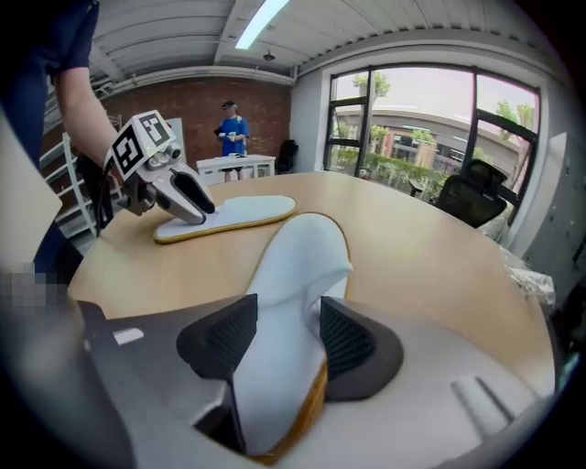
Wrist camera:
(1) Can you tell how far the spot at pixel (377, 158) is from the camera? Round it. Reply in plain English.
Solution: Around 1.9 meters.
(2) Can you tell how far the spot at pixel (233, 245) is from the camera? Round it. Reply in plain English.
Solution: Around 0.2 meters.
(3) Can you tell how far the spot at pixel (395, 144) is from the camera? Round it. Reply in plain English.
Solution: Around 1.6 meters.
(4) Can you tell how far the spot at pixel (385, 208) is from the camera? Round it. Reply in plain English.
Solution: Around 0.3 meters.
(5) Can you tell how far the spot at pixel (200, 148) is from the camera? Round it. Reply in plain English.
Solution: Around 2.2 meters.
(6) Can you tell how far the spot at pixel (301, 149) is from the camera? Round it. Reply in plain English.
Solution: Around 3.0 meters.
